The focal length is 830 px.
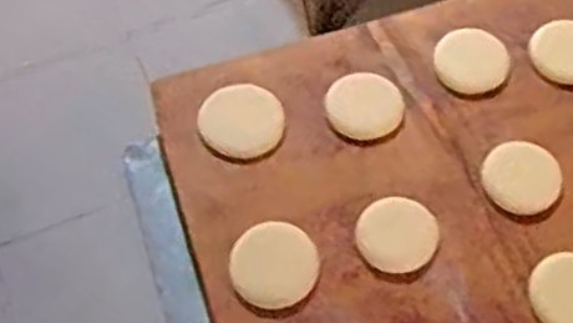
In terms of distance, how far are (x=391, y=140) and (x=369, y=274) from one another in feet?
0.386

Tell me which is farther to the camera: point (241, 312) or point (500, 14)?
point (500, 14)

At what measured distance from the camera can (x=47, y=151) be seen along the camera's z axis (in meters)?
1.769

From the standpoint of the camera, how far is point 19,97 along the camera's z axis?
5.899ft

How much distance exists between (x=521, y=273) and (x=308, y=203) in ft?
0.567

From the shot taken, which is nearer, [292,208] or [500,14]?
[292,208]

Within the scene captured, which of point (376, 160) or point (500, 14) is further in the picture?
point (500, 14)

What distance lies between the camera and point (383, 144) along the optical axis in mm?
668

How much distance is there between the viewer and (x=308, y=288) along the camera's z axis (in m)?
0.617

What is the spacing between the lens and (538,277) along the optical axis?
23.85 inches

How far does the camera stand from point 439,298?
607mm

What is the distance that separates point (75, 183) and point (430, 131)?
121.9cm

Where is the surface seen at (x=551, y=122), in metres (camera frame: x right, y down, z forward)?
(0.220, -0.032, 0.672)

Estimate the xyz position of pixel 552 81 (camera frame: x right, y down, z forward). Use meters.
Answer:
(0.229, -0.068, 0.694)

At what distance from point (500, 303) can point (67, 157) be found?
51.81 inches

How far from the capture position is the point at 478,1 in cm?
74.7

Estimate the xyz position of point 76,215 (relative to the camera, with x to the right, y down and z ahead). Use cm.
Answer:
(-42.5, 10.9, 173.8)

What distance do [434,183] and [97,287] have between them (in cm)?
114.3

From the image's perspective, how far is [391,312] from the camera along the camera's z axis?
1.972ft

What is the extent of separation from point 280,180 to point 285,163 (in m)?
0.014

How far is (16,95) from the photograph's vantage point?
70.95 inches
